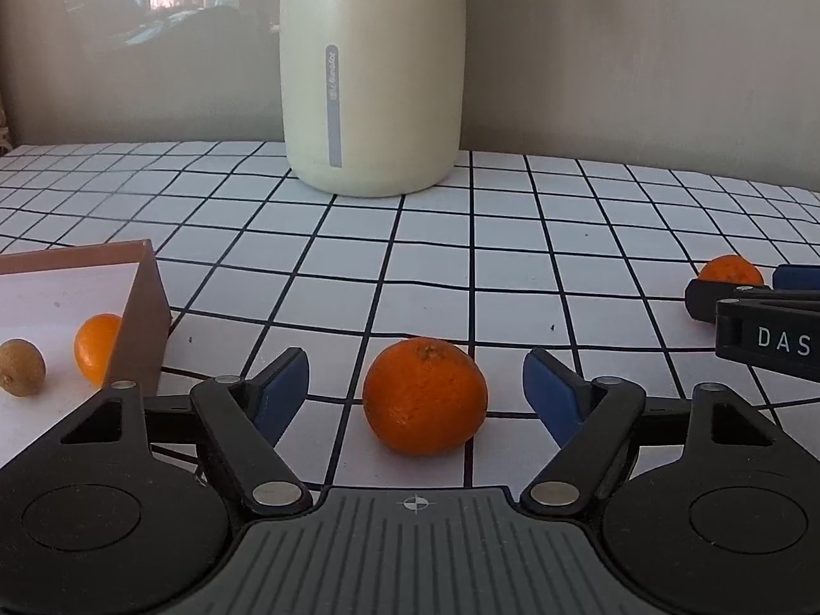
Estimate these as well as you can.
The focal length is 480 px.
Query: For someone facing the lens head-on, which arm, left or right, would have to reach across their body to touch the brownish kiwi-like fruit at (x=21, y=370)?
Result: left
Query: Approaching the brownish-orange fruit at (x=425, y=390) to sweep it apart from the brownish kiwi-like fruit at (x=21, y=370): come at it from the left or right, in camera terms?
Result: left
